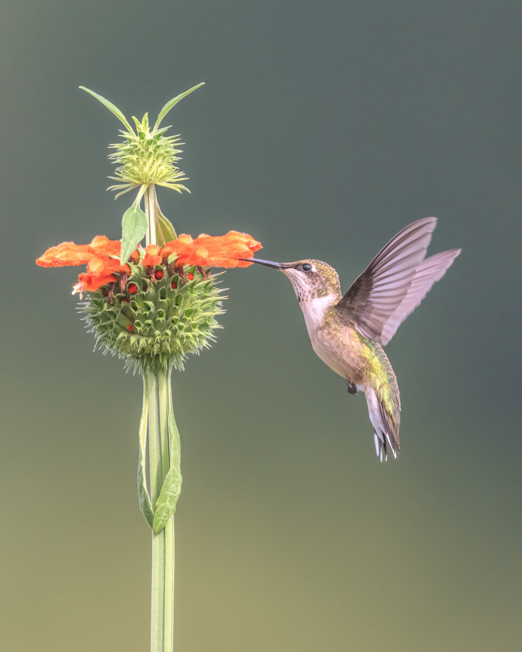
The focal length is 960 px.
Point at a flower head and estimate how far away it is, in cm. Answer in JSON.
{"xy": [158, 301], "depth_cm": 30.6}
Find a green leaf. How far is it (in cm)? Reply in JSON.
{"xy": [173, 473], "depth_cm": 31.1}
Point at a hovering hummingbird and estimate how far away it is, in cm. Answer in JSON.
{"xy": [368, 317], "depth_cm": 33.7}
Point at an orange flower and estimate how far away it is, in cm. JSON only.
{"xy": [152, 258], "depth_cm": 29.9}
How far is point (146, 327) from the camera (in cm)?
30.6
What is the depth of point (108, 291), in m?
0.308
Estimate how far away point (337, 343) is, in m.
0.339
